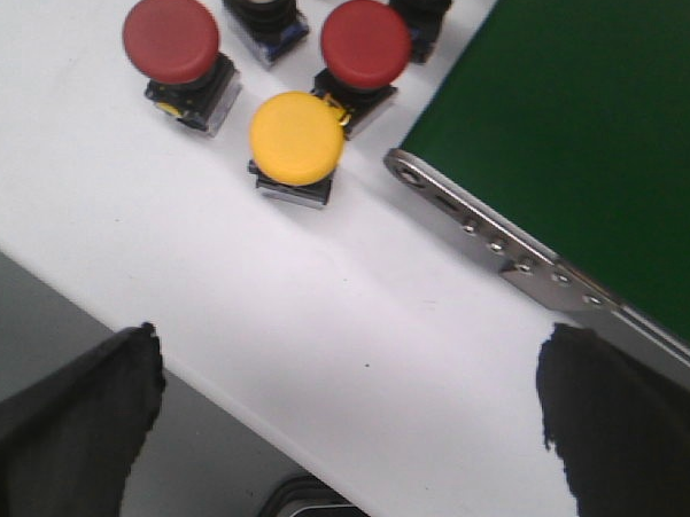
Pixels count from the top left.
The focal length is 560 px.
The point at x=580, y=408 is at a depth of ten centimetres.
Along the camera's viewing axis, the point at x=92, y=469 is eight centimetres out.
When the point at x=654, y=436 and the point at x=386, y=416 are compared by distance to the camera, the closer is the point at x=654, y=436.
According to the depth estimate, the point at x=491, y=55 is twenty-four centimetres from the camera.
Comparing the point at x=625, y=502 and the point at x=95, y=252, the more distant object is the point at x=95, y=252.
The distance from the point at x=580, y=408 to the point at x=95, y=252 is twenty-five centimetres.
